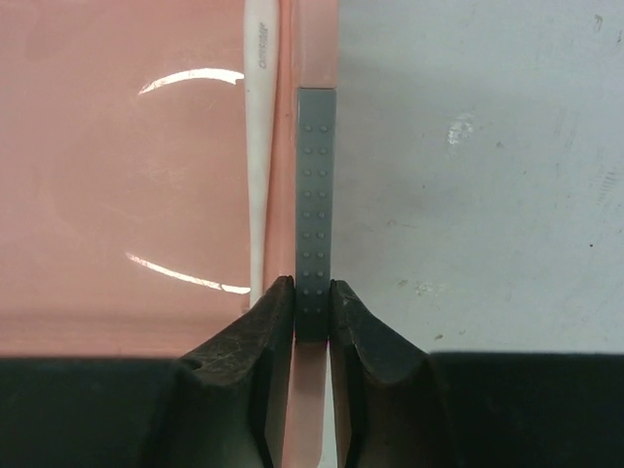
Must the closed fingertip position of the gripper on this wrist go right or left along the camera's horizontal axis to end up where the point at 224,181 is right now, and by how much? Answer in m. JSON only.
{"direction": "left", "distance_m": 0.044}

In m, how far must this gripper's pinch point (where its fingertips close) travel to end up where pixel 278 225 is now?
0.081

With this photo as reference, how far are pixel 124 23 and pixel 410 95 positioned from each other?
0.469 ft

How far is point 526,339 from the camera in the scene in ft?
0.901

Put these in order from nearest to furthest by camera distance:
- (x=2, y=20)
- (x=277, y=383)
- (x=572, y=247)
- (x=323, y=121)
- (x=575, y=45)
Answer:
(x=277, y=383), (x=323, y=121), (x=2, y=20), (x=575, y=45), (x=572, y=247)

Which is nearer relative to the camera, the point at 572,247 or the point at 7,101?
the point at 7,101

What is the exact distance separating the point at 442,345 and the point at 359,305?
7.08 inches

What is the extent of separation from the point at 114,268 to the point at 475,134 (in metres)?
0.209

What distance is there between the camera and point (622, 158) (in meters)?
0.243

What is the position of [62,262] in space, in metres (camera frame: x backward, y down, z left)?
(-0.226, 0.015, 0.132)

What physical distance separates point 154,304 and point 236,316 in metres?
0.046

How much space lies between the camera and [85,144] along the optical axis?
8.23 inches

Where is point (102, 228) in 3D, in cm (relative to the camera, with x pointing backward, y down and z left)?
(-22.2, -0.3, 10.9)

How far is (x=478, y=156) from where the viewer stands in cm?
23.5

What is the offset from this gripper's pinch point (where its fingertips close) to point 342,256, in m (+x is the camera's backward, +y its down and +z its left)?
(-0.095, -0.005, -0.018)

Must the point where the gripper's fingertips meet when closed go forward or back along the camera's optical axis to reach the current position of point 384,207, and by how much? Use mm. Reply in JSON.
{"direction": "forward", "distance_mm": 89}

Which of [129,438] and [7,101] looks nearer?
[129,438]

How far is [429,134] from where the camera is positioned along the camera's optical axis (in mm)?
229

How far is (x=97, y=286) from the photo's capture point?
0.757 ft

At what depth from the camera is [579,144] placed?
0.238 metres

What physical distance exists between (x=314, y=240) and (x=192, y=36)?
0.130 meters

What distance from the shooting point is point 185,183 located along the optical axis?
0.218 metres

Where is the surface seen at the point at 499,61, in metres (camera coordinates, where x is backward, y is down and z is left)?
(-0.221, -0.091, -0.100)

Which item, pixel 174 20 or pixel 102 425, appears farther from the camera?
pixel 174 20

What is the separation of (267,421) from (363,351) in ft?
0.075

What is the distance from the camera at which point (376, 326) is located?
0.097m

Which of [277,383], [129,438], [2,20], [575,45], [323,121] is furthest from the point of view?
[575,45]
